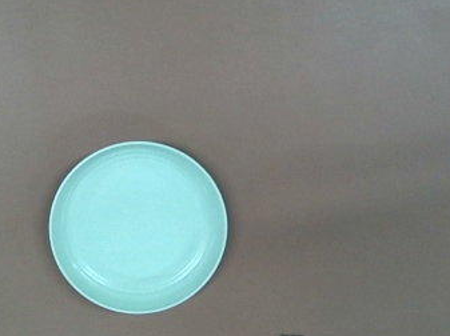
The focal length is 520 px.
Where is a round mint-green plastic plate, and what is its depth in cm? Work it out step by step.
Location: (138, 214)
Edge pixels: (50, 227), (226, 227)
Size in pixels = 226 − 50 = 176 px
Actual size ≈ 19.7 cm
Depth = focal length × actual size / size in pixels = 520 × 19.7 / 176 = 58.2 cm
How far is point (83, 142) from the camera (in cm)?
58.4
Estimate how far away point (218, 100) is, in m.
0.586
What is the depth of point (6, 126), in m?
0.577
